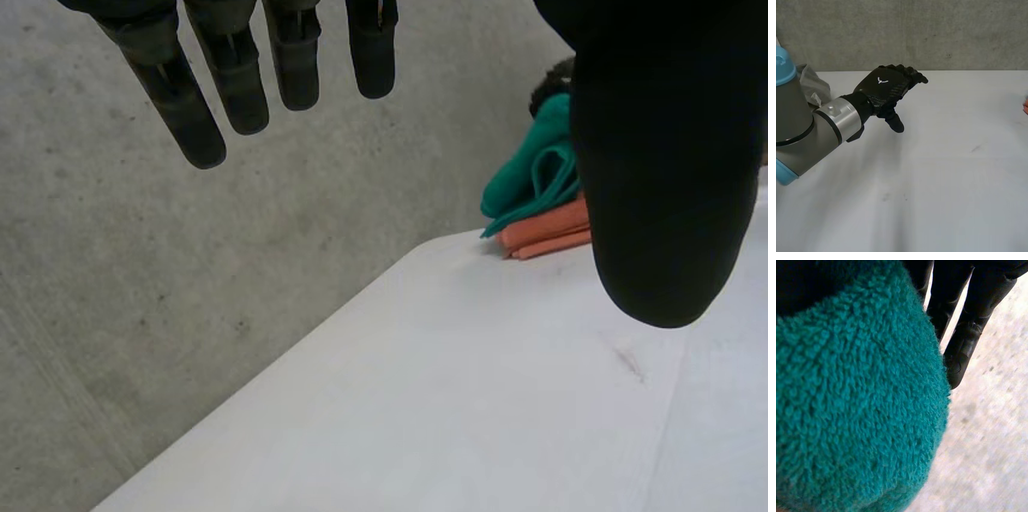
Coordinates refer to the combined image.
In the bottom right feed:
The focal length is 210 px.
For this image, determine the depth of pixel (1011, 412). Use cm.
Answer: That's 49.2 cm.
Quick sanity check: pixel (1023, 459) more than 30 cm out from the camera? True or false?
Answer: True
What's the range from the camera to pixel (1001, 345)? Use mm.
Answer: About 526 mm from the camera.
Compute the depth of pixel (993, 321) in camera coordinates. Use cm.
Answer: About 54.0 cm.
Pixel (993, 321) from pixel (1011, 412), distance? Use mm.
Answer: About 229 mm, straight-line.
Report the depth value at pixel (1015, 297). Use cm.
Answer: Pixel (1015, 297) sits about 55.5 cm away.
